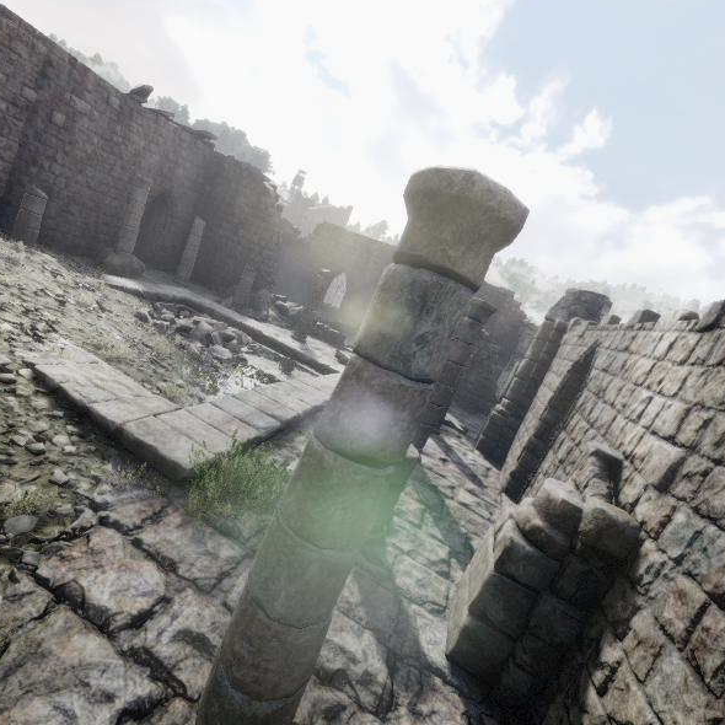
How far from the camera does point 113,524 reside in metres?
4.26

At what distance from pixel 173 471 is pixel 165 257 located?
1940cm

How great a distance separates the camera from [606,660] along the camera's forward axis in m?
3.25

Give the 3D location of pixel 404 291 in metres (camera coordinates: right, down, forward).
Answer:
(0.20, -0.34, 1.89)

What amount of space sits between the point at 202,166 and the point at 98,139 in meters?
5.72

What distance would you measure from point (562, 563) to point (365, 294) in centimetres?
2642

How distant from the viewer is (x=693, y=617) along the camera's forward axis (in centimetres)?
263

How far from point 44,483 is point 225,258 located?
19071 mm

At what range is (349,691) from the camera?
3.61 m

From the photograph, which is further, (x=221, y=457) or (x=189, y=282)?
(x=189, y=282)

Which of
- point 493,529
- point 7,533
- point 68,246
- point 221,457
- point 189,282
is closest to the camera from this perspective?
point 7,533

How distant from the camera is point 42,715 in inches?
102

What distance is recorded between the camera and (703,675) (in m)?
2.39

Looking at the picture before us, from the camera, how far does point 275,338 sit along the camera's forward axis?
1448 cm

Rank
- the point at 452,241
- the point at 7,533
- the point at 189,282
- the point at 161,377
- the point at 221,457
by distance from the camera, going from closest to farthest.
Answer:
the point at 452,241 < the point at 7,533 < the point at 221,457 < the point at 161,377 < the point at 189,282

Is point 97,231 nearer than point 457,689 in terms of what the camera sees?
No

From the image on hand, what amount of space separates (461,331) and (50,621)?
7.67 meters

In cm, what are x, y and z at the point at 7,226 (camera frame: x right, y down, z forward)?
(-1306, -501, 1443)

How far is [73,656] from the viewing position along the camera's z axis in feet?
9.75

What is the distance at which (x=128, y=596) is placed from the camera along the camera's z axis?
11.7ft

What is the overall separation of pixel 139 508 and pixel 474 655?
4136mm

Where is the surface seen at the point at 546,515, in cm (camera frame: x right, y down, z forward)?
(198, 165, 425)

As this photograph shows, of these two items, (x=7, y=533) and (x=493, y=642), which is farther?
(x=493, y=642)
